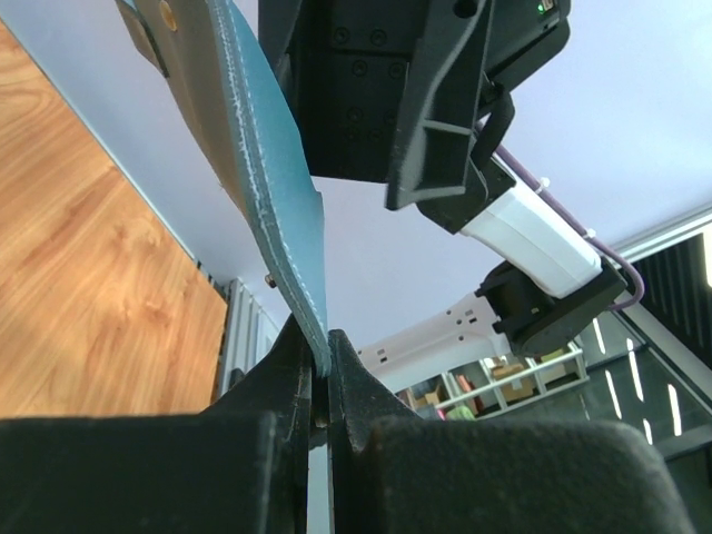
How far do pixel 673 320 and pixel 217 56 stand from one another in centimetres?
470.4

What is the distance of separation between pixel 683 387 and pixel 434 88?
14.945 feet

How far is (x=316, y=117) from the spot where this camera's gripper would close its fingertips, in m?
0.097

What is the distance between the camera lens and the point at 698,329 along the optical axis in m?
3.730

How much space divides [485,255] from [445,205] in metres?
0.575

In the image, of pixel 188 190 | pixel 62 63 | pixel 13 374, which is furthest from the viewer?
pixel 188 190

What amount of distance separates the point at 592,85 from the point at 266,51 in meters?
0.703

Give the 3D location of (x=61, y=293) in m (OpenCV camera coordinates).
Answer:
(-0.265, 0.024, 0.414)

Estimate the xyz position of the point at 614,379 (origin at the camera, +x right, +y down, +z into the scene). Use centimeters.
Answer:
(224.8, 98.7, 429.7)

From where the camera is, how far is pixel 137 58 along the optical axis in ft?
2.046

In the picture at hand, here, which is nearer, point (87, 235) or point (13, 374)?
point (13, 374)

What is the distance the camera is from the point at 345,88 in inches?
7.71

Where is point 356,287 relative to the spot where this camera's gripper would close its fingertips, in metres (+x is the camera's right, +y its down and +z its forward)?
(0.010, 0.018, 0.729)

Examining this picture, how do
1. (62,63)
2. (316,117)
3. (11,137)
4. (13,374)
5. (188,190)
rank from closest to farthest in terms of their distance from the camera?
(316,117) < (13,374) < (11,137) < (62,63) < (188,190)

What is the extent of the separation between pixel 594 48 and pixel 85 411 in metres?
0.764

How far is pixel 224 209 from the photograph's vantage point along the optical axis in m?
0.762

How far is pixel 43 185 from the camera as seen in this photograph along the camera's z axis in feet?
1.491

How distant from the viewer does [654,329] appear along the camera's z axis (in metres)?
4.062

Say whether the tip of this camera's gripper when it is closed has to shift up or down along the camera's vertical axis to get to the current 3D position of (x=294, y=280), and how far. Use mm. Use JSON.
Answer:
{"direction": "up", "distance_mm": 17}

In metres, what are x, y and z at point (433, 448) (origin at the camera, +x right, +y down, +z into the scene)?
(0.005, 0.013, 0.034)

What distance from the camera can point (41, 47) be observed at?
59.6cm

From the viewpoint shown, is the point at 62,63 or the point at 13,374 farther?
the point at 62,63

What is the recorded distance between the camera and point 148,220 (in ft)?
2.045

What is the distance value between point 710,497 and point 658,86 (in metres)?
4.295

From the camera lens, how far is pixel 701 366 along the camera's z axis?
3.753 m

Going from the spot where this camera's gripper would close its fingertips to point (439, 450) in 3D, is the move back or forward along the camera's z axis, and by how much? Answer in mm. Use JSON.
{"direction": "back", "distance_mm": 115}

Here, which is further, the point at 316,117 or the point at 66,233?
the point at 66,233
